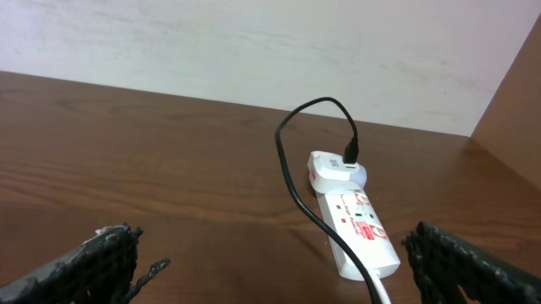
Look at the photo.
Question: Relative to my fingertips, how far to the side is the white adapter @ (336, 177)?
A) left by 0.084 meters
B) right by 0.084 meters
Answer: B

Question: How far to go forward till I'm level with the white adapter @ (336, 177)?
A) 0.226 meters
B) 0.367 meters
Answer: A

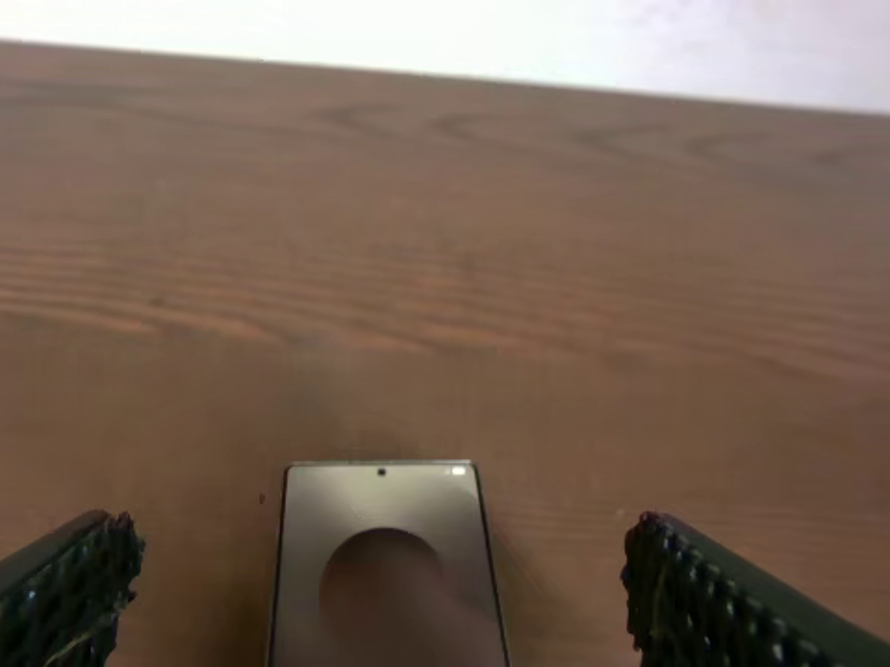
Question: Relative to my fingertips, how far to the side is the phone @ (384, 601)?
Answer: right by 0.001 meters

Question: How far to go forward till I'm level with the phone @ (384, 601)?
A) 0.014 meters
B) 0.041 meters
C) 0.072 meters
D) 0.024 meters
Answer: C

